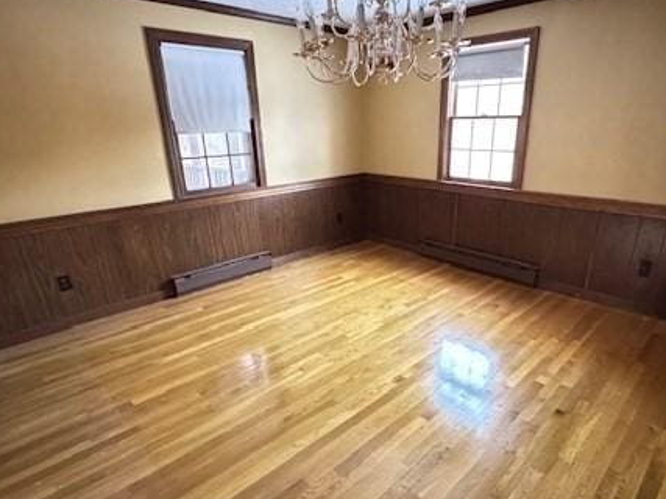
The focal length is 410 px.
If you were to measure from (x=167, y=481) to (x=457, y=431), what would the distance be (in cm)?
135

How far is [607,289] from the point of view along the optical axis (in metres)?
3.15

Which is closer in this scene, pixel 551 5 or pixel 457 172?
pixel 551 5

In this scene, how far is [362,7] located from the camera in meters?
1.92

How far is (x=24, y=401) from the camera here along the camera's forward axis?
94.2 inches

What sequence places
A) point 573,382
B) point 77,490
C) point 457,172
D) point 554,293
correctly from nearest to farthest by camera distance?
point 77,490, point 573,382, point 554,293, point 457,172

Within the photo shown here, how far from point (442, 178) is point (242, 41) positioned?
2286 mm

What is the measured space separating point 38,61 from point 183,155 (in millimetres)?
1113

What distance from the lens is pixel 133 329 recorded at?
124 inches

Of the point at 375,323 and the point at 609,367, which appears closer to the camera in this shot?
the point at 609,367

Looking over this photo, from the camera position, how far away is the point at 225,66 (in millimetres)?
3784

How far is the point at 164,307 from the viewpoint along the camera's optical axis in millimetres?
3516

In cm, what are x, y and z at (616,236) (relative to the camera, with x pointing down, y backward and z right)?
(-10, -305, 224)

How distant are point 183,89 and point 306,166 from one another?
142 centimetres

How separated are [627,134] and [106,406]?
3.87m

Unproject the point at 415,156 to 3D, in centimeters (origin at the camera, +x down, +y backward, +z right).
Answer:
(-100, -441, 92)

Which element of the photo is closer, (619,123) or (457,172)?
(619,123)

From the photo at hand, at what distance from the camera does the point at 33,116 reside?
294 cm

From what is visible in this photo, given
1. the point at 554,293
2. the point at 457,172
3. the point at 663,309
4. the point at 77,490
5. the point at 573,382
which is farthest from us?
the point at 457,172

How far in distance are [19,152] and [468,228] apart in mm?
3705

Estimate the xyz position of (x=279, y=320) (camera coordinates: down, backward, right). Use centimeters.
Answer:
(56, -317, -40)

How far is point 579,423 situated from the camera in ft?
6.30

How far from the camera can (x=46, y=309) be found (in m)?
3.14
